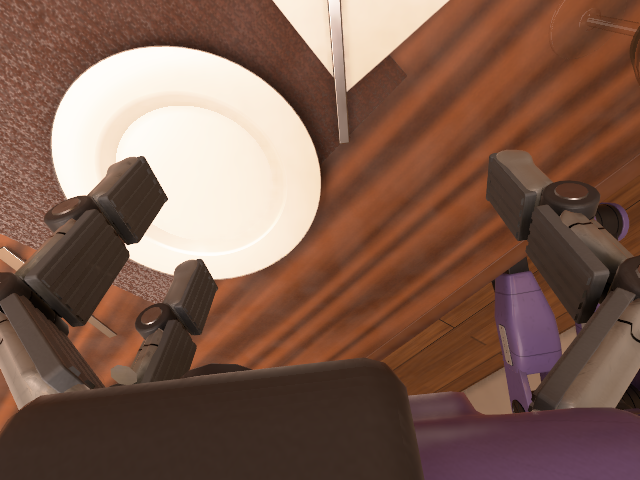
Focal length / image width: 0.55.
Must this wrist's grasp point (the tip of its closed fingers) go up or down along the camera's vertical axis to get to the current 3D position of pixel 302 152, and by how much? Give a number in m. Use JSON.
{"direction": "up", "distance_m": 0.071}

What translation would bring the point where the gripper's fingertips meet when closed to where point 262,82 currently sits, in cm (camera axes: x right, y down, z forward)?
(-5.3, -12.1, 16.1)

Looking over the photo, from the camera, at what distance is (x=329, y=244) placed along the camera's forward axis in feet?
1.501

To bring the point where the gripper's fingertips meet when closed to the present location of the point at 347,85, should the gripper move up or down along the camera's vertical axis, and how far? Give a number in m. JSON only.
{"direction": "up", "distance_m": 0.128}

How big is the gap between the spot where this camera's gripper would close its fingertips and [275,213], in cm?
25.7

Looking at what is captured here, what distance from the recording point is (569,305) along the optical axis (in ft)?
0.326

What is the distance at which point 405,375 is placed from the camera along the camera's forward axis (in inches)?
79.96

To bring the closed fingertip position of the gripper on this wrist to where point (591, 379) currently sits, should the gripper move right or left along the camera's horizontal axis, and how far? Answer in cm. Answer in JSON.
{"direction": "right", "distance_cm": 4.8}

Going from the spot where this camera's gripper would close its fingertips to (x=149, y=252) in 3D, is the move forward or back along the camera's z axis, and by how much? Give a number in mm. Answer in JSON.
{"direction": "forward", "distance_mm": 267}

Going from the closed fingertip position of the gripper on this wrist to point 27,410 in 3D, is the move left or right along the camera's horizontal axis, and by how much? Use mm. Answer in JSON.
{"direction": "left", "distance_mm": 26}

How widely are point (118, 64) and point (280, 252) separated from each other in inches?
9.44

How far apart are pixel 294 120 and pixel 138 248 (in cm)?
23.4

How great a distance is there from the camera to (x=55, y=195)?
386 millimetres

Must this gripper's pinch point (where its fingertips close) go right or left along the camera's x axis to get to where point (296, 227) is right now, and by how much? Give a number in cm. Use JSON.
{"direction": "left", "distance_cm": 3.0}

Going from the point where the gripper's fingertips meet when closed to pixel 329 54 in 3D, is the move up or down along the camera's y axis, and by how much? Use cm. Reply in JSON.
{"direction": "up", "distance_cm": 14.8}

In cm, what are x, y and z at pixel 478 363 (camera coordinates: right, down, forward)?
(87.7, 68.4, 201.0)

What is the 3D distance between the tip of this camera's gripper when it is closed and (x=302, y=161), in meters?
0.221

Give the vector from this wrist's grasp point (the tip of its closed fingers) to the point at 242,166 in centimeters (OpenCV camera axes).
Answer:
(-8.4, -6.1, 22.2)

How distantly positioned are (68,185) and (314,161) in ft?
0.806

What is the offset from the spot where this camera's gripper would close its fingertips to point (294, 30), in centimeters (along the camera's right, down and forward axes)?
(-2.5, -16.3, 15.5)
